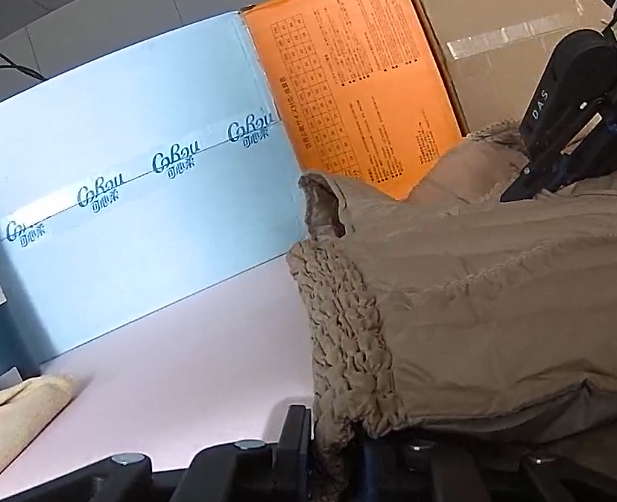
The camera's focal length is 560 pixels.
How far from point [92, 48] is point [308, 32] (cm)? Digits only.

390.9

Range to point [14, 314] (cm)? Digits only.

53.9

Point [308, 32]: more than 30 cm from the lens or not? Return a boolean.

true

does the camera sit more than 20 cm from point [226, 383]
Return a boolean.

true

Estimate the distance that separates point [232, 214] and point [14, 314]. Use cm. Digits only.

26.3

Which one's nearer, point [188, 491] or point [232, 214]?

point [188, 491]

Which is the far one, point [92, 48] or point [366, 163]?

point [92, 48]

